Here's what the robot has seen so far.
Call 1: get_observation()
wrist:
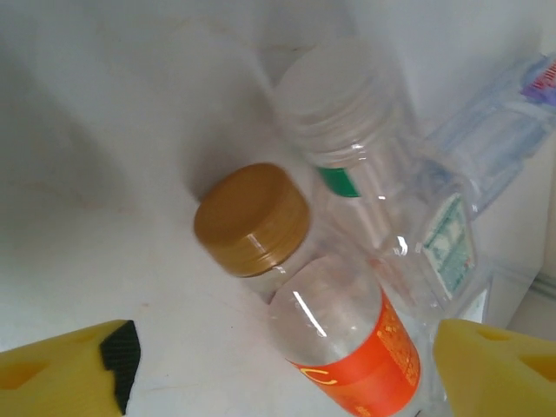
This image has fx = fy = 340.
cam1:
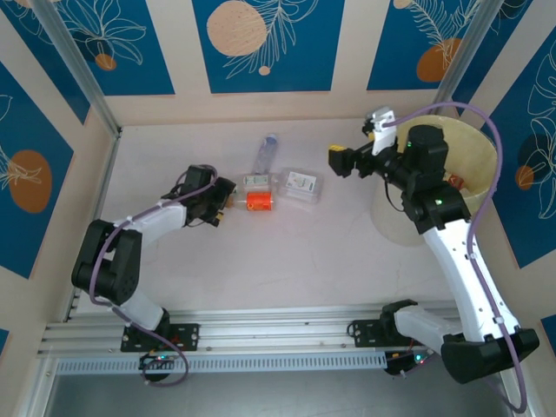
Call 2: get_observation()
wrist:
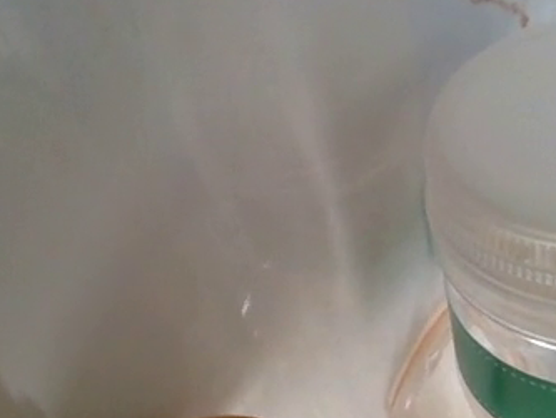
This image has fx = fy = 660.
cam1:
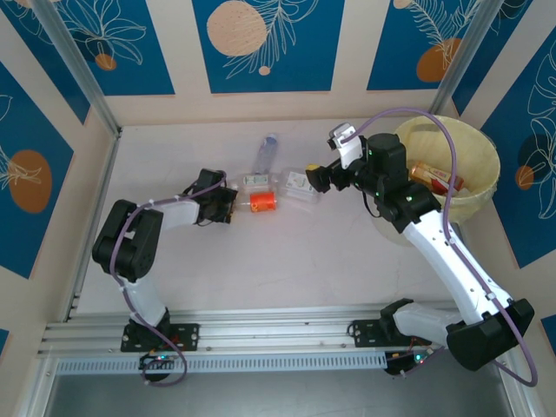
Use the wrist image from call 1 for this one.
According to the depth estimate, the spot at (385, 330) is 14.6 cm from the camera.
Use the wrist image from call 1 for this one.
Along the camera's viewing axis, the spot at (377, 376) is 15.1 cm out.
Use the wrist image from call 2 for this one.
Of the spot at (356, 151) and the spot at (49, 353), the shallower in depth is the spot at (49, 353).
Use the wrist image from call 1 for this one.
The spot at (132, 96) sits 10.6 cm from the camera.
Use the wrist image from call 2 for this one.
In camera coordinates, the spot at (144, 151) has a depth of 7.1 cm.
